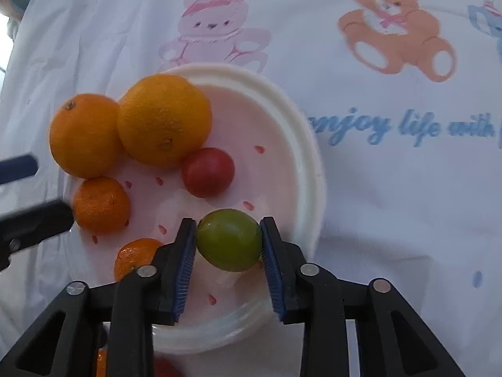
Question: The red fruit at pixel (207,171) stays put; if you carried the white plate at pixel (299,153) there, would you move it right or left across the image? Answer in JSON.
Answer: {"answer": "left"}

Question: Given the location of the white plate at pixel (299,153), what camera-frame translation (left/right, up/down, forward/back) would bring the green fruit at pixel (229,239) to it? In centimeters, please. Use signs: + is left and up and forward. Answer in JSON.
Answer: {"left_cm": -3.8, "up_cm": 3.8, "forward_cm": 2.4}

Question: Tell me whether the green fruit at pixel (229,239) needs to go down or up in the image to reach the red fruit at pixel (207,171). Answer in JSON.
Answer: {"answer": "up"}

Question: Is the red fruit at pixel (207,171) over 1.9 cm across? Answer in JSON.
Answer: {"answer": true}

